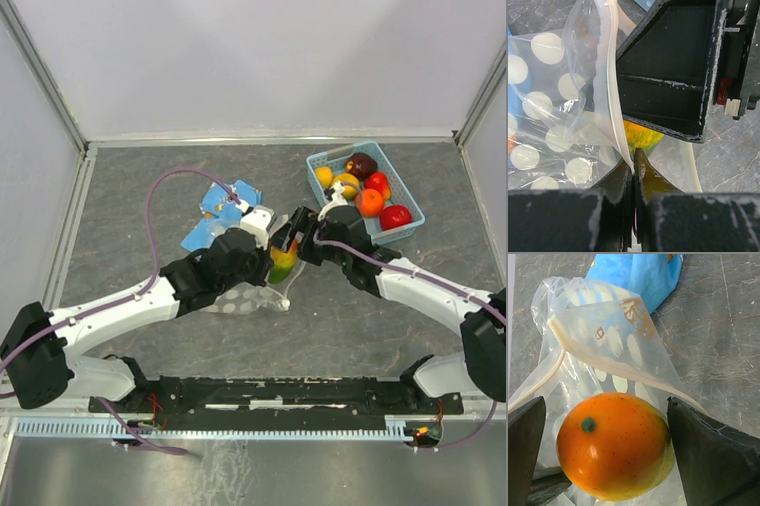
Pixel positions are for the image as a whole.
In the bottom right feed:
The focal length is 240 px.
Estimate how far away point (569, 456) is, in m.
0.12
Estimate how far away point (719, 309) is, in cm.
23.4
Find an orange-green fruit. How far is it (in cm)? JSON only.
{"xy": [611, 446], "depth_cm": 11.6}
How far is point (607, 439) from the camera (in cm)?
11.7
